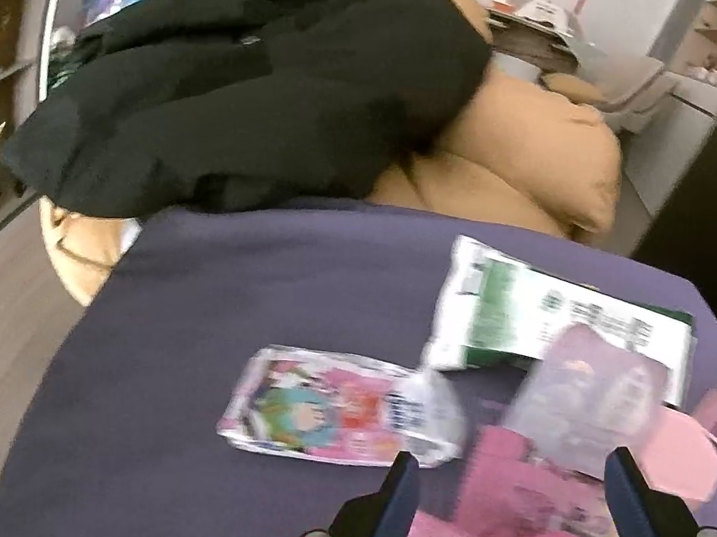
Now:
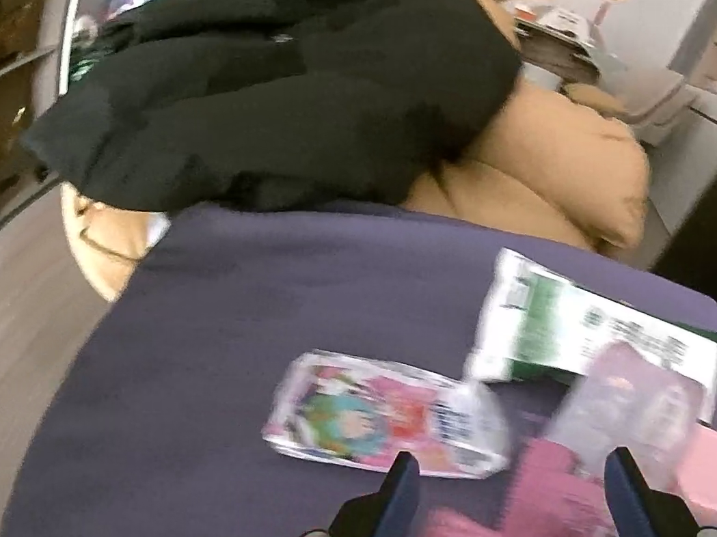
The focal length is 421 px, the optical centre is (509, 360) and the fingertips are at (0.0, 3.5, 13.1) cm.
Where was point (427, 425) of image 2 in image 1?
[380, 415]
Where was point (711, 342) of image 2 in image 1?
[679, 322]
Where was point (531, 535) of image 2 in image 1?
[484, 525]
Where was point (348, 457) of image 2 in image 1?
[299, 449]
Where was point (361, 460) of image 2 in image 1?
[312, 451]
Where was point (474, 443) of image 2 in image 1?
[426, 432]
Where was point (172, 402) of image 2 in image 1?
[138, 402]
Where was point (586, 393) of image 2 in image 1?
[543, 378]
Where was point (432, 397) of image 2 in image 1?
[387, 387]
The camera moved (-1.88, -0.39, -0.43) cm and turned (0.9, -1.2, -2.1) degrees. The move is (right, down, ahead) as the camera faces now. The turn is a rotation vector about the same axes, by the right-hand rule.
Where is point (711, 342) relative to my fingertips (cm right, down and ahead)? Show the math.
Match in image 1: (679, 322)
Lens distortion: too large to triangulate
Estimated depth ≈ 25.0 cm
Right of the camera ≈ 13.1 cm
Down from the camera ≈ -1.2 cm
Offset = (right, down, depth) - fingertips = (13.1, -1.2, 25.0) - (0.0, 3.5, 13.1) = (13.1, -4.7, 11.9) cm
Would the fingertips close on that exact spot? no
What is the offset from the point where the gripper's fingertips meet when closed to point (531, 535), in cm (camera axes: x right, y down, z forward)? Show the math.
Match in image 1: (484, 525)
Lens distortion: too large to triangulate
Estimated depth ≈ 16.8 cm
Right of the camera ≈ 0.9 cm
Down from the camera ≈ 7.4 cm
Offset = (right, down, depth) - fingertips = (0.9, 7.4, 16.8) - (0.0, 3.5, 13.1) = (0.9, 3.9, 3.7) cm
Would the fingertips close on that exact spot? no
